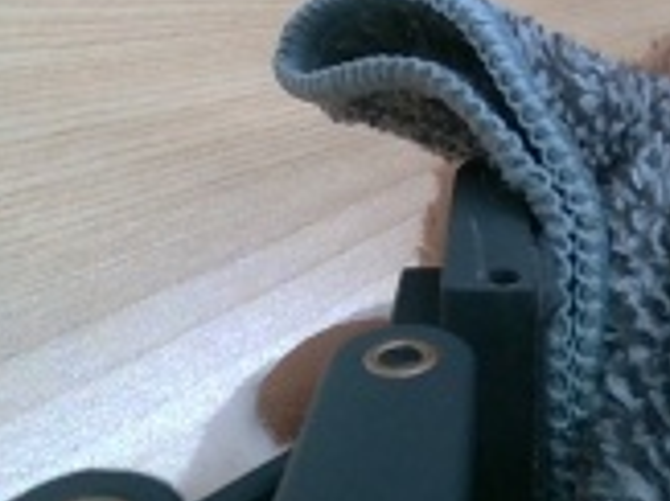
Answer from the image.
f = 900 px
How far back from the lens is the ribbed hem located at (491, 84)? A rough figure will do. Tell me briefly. I'd estimate 10 centimetres.
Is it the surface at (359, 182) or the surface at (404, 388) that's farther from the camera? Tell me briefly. It's the surface at (359, 182).
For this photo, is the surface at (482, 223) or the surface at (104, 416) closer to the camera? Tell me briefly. The surface at (482, 223) is closest.
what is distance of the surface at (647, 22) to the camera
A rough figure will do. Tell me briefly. The camera is 35 centimetres from the surface at (647, 22).
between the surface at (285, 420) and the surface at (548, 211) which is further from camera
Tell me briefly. The surface at (285, 420) sits farther back.
